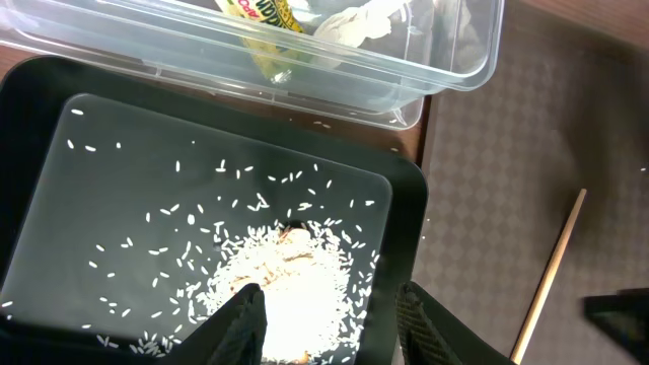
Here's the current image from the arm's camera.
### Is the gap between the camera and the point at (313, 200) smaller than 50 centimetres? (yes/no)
Yes.

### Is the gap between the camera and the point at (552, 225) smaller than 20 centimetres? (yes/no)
No.

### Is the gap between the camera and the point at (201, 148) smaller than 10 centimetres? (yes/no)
No.

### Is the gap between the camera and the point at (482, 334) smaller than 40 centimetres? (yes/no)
Yes.

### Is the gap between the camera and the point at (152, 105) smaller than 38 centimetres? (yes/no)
Yes.

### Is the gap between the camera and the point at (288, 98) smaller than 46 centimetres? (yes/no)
Yes.

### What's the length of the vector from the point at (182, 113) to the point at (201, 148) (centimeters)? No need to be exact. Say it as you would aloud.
Three centimetres.

